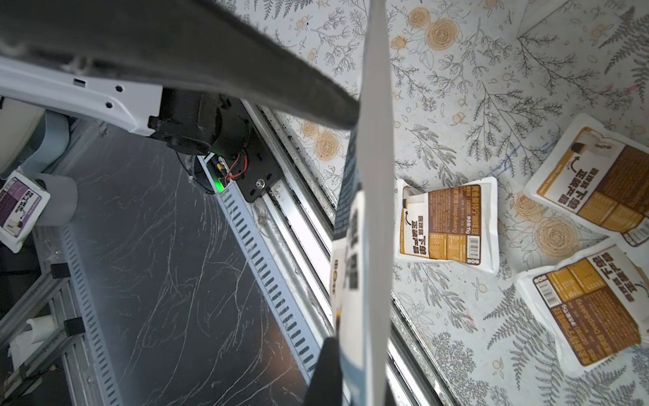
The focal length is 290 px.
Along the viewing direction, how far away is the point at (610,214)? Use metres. Maybe 0.253 metres.
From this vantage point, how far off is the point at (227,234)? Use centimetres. It's roughly 47.9 centimetres from the lens.
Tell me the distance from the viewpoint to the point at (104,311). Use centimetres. 59.2 centimetres or so.
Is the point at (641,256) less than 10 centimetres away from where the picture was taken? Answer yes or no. No.
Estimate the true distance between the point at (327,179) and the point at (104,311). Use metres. Somewhere around 0.498 metres.
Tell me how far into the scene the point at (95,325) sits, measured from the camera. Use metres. I'd say 0.600 metres.
